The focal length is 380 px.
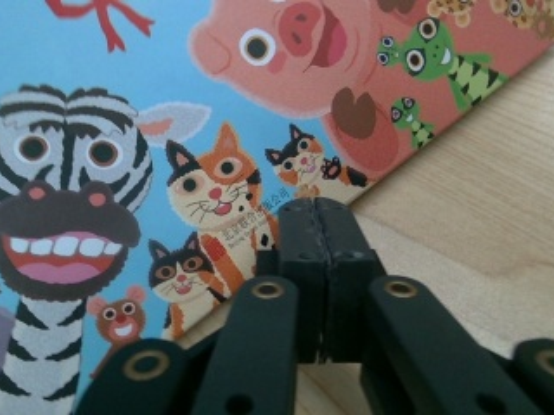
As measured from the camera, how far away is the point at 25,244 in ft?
0.31

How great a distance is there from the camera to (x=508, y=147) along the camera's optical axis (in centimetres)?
12.1

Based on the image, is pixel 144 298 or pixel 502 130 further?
pixel 502 130

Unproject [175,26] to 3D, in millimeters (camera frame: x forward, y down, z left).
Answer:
(88, -42, 24)

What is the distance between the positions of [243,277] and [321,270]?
0.03m

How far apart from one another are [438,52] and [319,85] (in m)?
0.05

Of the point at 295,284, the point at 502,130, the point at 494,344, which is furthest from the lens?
the point at 502,130

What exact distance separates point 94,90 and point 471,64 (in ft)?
0.38

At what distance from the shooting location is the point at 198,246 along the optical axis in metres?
0.09

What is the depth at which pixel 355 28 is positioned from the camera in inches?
4.22

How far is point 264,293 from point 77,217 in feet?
0.21

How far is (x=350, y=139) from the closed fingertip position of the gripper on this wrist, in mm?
32

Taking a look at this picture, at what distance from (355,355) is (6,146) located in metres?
0.10

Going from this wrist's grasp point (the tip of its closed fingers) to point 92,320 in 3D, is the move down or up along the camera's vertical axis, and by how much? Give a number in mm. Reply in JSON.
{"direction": "down", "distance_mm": 20}

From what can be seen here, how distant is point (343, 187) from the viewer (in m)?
0.12

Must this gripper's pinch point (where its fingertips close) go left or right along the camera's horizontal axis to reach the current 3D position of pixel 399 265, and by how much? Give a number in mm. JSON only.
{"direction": "right", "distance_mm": 26}

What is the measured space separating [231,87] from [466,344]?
2.92 inches

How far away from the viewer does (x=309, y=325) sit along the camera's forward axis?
74mm

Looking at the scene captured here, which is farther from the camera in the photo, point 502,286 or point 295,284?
point 502,286

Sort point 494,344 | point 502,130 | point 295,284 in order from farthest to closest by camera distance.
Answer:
point 502,130
point 494,344
point 295,284

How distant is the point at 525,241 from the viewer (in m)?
0.11

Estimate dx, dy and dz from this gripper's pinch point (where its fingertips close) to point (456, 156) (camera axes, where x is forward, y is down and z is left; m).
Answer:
(0.010, -0.023, -0.049)

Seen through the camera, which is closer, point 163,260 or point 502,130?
point 163,260

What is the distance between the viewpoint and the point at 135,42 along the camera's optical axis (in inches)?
3.38

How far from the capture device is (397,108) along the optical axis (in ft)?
0.40

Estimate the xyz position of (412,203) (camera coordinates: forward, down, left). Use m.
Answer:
(0.117, -0.001, -0.042)

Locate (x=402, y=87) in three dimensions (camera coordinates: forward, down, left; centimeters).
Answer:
(12.1, -3.9, -4.1)
